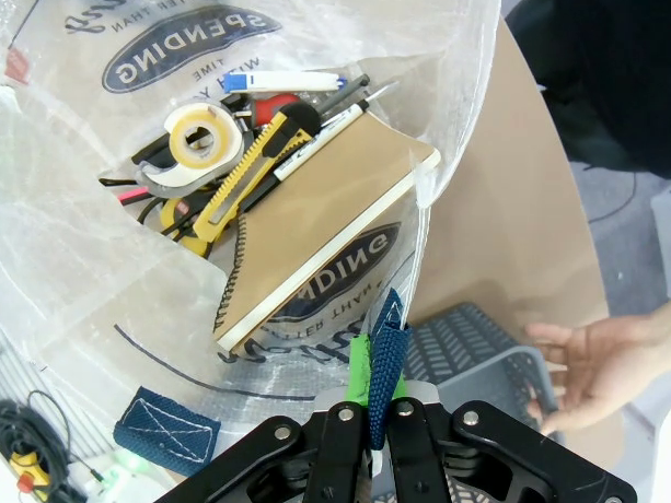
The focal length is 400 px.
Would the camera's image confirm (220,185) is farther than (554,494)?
Yes

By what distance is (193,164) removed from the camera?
0.703ft

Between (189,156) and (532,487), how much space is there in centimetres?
21.7

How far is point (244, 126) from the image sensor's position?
0.217m

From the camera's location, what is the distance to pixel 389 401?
0.102 metres

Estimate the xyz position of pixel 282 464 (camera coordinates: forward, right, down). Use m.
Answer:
(0.084, -0.012, 0.050)

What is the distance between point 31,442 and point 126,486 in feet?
0.627

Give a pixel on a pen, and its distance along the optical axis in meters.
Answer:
(281,82), 0.206 meters

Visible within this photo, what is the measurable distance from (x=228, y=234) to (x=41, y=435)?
567mm

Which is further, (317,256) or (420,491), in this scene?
(317,256)

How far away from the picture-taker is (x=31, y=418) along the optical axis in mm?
477

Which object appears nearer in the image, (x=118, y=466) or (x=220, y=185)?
(x=220, y=185)

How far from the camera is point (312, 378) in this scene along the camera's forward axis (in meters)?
0.139

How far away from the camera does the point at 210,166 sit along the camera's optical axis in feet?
0.710

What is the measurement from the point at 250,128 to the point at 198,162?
1.39 inches

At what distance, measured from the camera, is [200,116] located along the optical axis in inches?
8.10

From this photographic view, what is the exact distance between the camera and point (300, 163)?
218 millimetres

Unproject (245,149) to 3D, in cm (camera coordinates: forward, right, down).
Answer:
(21.9, -5.1, -5.8)
